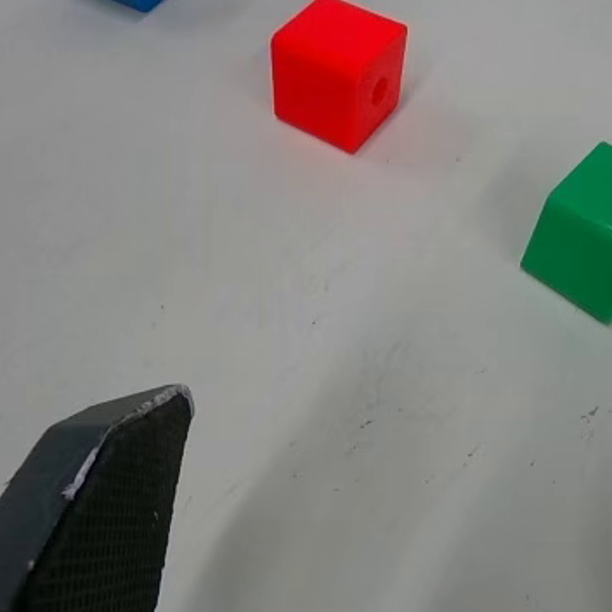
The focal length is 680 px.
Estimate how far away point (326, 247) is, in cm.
18.3
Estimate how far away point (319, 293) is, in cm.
17.4
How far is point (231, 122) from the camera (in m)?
0.207
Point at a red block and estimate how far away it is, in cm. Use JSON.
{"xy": [337, 58], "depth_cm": 18.4}
